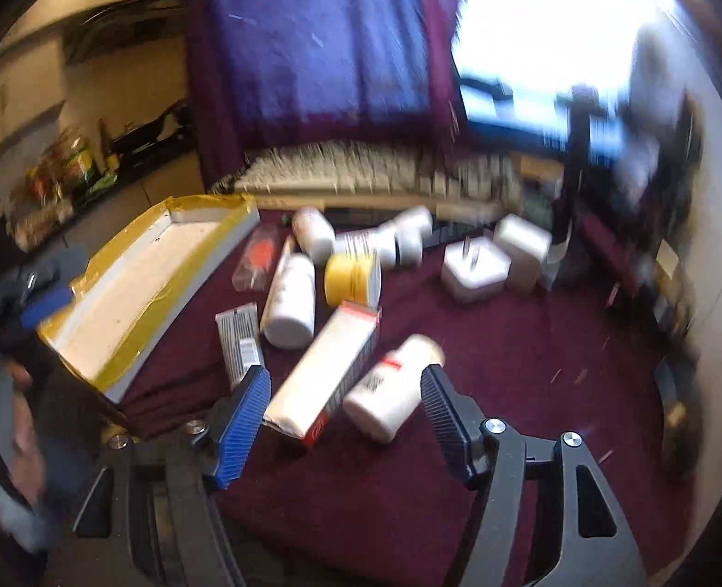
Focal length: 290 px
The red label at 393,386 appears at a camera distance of 14.0 centimetres.
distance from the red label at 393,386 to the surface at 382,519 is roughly 7.6 centimetres
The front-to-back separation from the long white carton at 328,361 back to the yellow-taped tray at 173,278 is 6.7 centimetres.
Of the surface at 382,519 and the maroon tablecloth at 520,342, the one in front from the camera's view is the surface at 382,519.
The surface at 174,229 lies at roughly 35.9 centimetres from the camera.
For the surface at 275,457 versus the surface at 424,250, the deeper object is the surface at 424,250.
